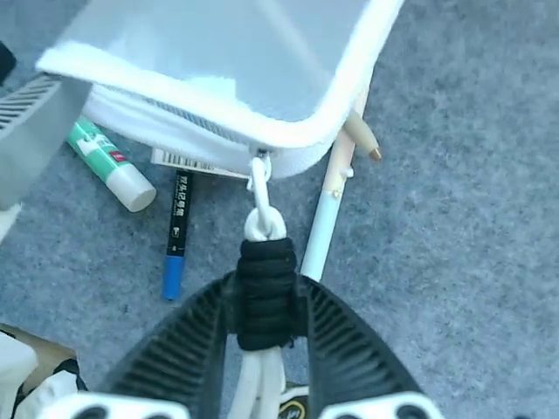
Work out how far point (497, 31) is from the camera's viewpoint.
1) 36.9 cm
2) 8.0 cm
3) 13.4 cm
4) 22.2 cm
4)
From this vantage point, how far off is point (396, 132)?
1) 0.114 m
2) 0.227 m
2)
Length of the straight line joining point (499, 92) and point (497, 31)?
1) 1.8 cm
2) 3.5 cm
2)
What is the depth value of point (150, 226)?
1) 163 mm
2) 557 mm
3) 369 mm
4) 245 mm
4)
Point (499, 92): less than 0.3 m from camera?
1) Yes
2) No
1)
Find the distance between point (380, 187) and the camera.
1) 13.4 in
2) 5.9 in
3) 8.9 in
3)
